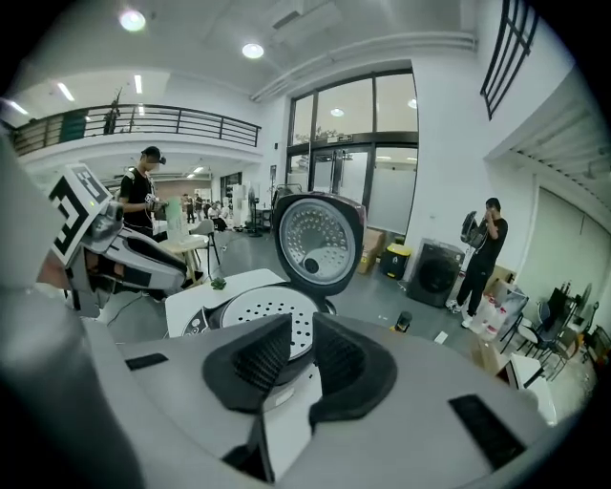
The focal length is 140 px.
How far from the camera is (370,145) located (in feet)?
8.43

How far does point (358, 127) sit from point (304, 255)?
3612mm

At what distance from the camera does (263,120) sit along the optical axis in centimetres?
385.7

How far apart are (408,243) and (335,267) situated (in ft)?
8.83

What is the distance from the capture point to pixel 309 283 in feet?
1.36

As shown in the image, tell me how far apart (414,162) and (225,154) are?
473.0 cm

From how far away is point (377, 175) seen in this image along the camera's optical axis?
2.67m

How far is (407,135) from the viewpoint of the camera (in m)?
2.03

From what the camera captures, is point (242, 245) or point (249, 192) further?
point (249, 192)

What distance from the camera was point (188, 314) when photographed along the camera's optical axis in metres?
0.41

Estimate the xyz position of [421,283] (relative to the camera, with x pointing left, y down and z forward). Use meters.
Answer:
(-1.677, 0.587, 1.662)

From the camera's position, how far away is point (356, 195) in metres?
3.05

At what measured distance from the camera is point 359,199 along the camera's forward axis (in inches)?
119.23

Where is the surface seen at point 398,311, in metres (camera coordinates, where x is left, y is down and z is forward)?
(-1.224, 0.897, 1.541)

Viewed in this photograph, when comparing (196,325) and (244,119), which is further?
(244,119)

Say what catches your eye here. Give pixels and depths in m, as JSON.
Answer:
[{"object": "tray", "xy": [262, 310], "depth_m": 0.378}]

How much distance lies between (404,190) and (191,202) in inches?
253.36

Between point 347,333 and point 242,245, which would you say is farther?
point 242,245
